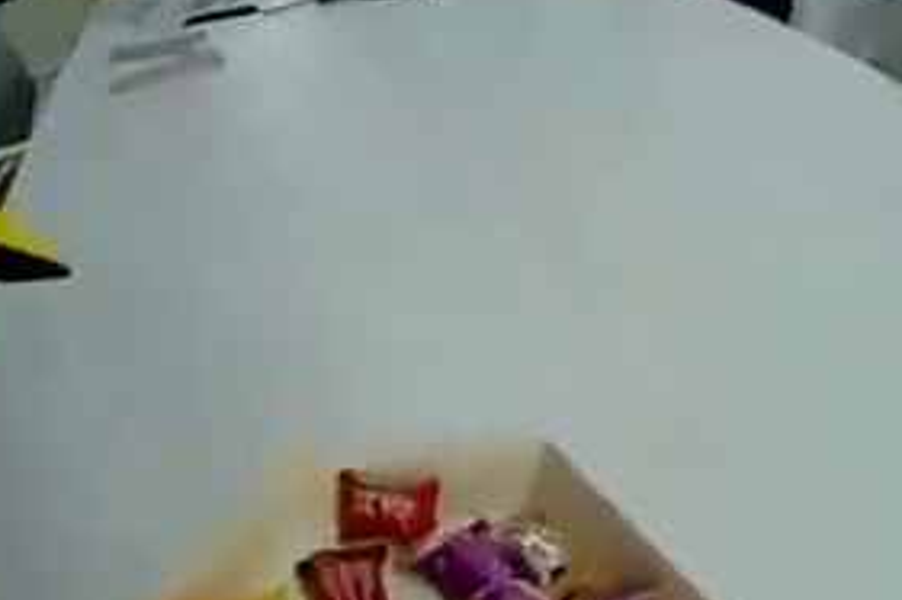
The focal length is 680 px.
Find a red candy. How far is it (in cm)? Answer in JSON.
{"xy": [393, 508], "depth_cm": 26.6}
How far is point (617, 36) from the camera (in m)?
0.854
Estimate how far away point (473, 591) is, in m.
0.236
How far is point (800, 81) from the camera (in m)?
0.769
